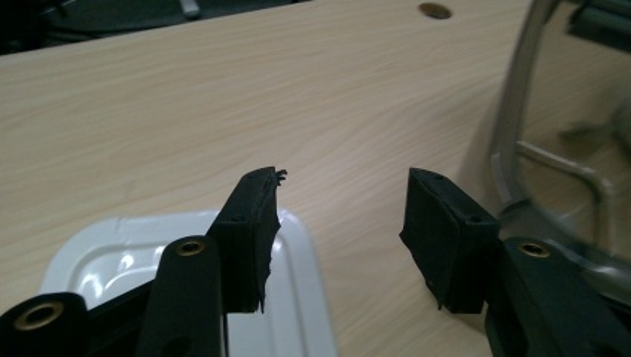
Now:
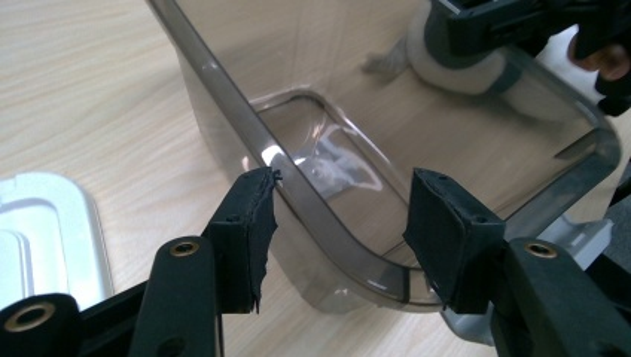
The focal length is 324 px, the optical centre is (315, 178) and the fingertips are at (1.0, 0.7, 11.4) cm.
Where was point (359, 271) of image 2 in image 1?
out of view
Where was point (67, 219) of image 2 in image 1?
[297, 258]
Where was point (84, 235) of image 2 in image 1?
[312, 277]
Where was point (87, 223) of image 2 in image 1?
[313, 265]
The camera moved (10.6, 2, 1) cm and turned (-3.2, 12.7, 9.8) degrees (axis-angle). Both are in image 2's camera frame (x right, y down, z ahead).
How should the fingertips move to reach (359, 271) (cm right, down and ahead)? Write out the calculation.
In image 1: out of view, so can't triangulate
Estimated depth ≈ 9.4 cm
Right of the camera = (x - centre x) · depth / focal length = (359 - 315) · 9.4 / 324 = 1.3 cm
Down from the camera = (y - centre y) · depth / focal length = (271 - 178) · 9.4 / 324 = 2.7 cm
From the fingertips = (right, down, depth) - fingertips = (1.3, 2.7, 9.4) - (1.0, 0.7, 11.4) = (0.3, 2.0, -2.0) cm
If I closed now, would that point be between the fingertips? maybe
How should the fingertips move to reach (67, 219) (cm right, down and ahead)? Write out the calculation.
In image 1: (297, 258)
Lens distortion: small
With the camera's turn undone = (297, 258) rotated by (3.2, -12.7, -9.8) degrees = (237, 250)
Shift in x = 237 - 67 = 170 px
Pixels from centre = 237 - 315 = -78 px
Depth = (focal length · move right - pixels from centre · move ahead) / shift = (324 · 10.6 - (-78) · 1) / 170 = (3434.4 - (-78)) / 170 = 3512.4 / 170 = 20.7 cm
Right of the camera = (x - centre x) · depth / focal length = (67 - 315) · 20.7 / 324 = -15.8 cm
Down from the camera = (y - centre y) · depth / focal length = (219 - 178) · 20.7 / 324 = 2.6 cm
From the fingertips = (right, down, depth) - fingertips = (-15.8, 2.6, 20.7) - (1.0, 0.7, 11.4) = (-16.8, 1.9, 9.3) cm
If I closed now, would that point be between the fingertips? no
